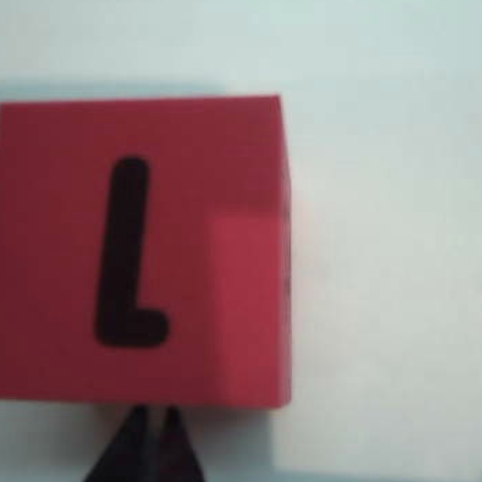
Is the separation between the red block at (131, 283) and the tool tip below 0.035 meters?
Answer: Yes.
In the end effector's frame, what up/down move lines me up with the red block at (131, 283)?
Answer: Up by 0.023 meters.
